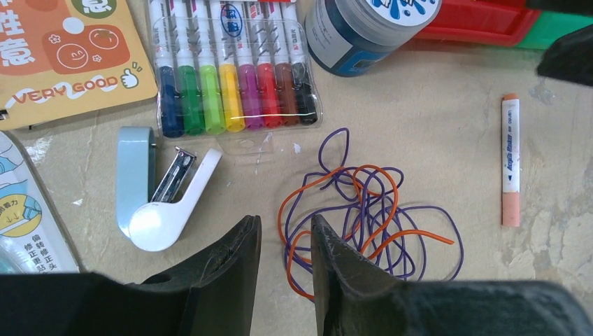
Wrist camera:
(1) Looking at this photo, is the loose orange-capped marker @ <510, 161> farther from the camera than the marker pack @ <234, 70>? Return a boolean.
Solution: True
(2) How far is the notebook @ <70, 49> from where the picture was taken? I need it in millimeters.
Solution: ~164 mm
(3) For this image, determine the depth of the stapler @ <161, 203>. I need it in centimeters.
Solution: ~15.8 cm
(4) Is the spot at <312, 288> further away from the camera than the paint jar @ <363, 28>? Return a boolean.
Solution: True
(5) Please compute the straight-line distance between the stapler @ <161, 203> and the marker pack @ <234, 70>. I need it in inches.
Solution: ~3.7 in
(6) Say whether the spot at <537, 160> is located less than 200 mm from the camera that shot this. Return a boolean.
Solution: False
